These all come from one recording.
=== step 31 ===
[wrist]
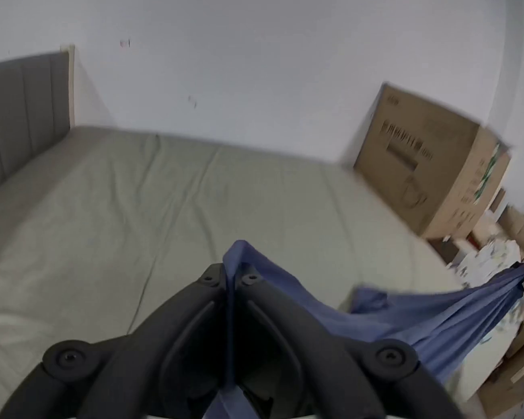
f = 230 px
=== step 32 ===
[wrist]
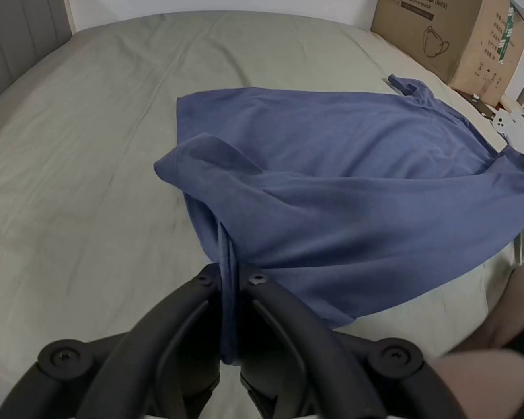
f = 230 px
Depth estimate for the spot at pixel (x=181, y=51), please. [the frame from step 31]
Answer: ~73.5 centimeters
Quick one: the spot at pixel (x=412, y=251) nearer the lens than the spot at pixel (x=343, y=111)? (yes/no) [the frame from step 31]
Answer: yes
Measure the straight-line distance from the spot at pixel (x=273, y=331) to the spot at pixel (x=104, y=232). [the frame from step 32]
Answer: ~17.7 centimeters
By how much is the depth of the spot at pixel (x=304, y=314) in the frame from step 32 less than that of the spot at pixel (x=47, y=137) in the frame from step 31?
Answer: 50.5 centimeters
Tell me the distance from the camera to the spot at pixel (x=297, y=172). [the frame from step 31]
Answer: ~96.8 centimeters
